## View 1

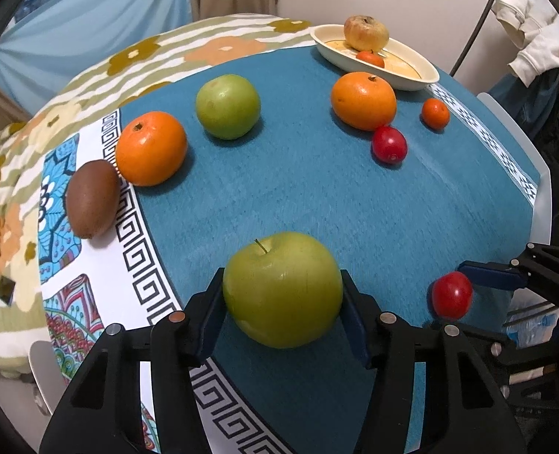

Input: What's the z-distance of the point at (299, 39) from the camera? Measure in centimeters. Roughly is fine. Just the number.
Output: 64
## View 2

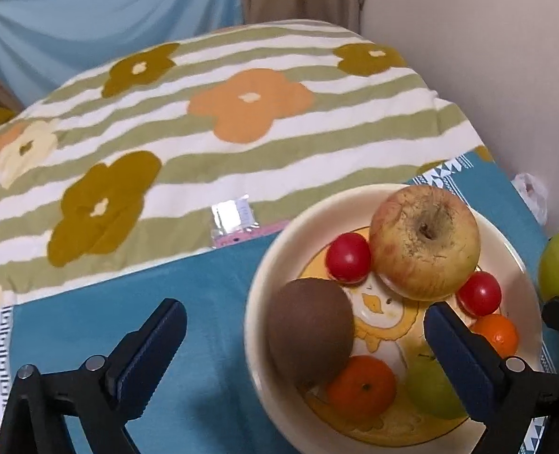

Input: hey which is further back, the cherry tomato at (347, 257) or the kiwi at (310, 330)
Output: cherry tomato
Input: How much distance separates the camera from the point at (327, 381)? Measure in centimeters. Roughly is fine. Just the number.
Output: 14
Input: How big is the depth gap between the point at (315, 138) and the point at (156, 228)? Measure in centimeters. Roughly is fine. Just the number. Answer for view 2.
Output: 11
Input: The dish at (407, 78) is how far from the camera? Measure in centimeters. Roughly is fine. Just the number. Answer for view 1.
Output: 19
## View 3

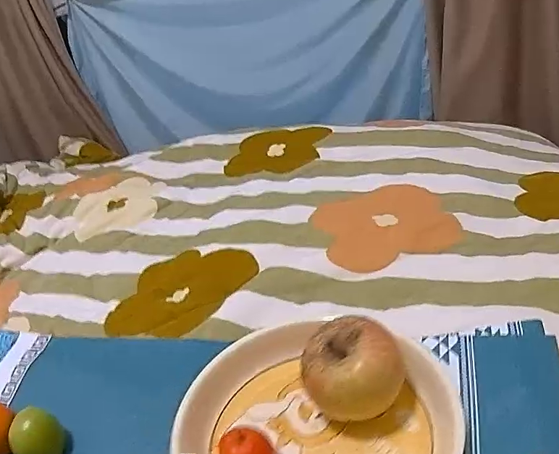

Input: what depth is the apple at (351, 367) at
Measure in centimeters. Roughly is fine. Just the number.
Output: 26
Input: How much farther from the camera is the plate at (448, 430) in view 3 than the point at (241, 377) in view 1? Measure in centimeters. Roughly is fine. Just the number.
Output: 14
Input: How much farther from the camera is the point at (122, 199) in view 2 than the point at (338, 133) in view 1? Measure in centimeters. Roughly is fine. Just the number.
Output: 30
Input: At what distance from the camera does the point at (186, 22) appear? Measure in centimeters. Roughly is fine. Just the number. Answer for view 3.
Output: 148
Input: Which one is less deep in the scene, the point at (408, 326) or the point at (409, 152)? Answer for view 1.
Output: point at (408, 326)
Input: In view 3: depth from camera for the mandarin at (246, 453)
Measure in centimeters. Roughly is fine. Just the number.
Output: 26
